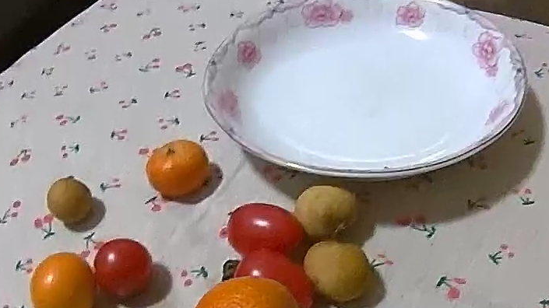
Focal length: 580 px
What depth would a depth sensor at the camera report for the white floral plate, in mm? Tell me briefly.
The white floral plate sits 350mm from the camera.
What's the range from the camera to the red tomato at x=121, y=263, in mm? Use a full sentence.
By my estimate, the red tomato at x=121, y=263 is 265mm from the camera.
I'm curious how wide the red tomato at x=121, y=263 is. Give it in mm. Use a full sentence.
A gripper closing on the red tomato at x=121, y=263 needs an opening of about 27mm.
How much is the distance from the white floral plate at x=367, y=83 to the red tomato at x=121, y=263, in mm? Use a full sentence.
distance from the white floral plate at x=367, y=83 to the red tomato at x=121, y=263 is roughly 189mm
